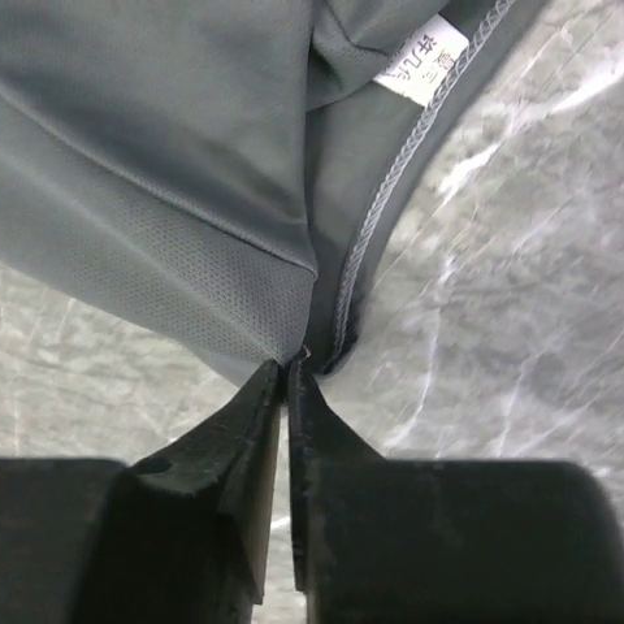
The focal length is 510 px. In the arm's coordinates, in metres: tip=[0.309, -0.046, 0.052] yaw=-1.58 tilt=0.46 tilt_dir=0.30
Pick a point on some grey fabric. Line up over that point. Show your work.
Grey fabric: at (157, 156)
Where the gripper would land: (306, 311)
Error right in the picture ~ -0.042 m
Error up in the picture ~ 0.057 m
Picture right, in the arm's axes = (cos(yaw), sin(yaw)) = (cos(-1.58), sin(-1.58)) = (-0.009, -1.000)
Picture up, in the arm's axes = (-sin(yaw), cos(yaw)) = (1.000, -0.009)
Move = error right * picture right + error up * picture up = -0.042 * (-0.009, -1.000) + 0.057 * (1.000, -0.009) = (0.057, 0.041) m
Goal = tip + move = (0.309, -0.046) + (0.057, 0.041) = (0.366, -0.005) m
Length of the move = sqrt(0.057**2 + 0.041**2) = 0.070 m
Lined up to begin with (within 0.02 m)? 0.070 >= 0.02, so no
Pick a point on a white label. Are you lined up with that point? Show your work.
White label: at (420, 65)
Where the gripper would land: (306, 311)
Error right in the picture ~ 0.033 m
Error up in the picture ~ 0.081 m
Picture right, in the arm's axes = (cos(yaw), sin(yaw)) = (cos(-1.58), sin(-1.58)) = (-0.009, -1.000)
Picture up, in the arm's axes = (-sin(yaw), cos(yaw)) = (1.000, -0.009)
Move = error right * picture right + error up * picture up = 0.033 * (-0.009, -1.000) + 0.081 * (1.000, -0.009) = (0.081, -0.034) m
Goal = tip + move = (0.309, -0.046) + (0.081, -0.034) = (0.390, -0.080) m
Length of the move = sqrt(0.081**2 + (-0.034)**2) = 0.088 m
Lined up (within 0.02 m)? 0.088 >= 0.02, so no
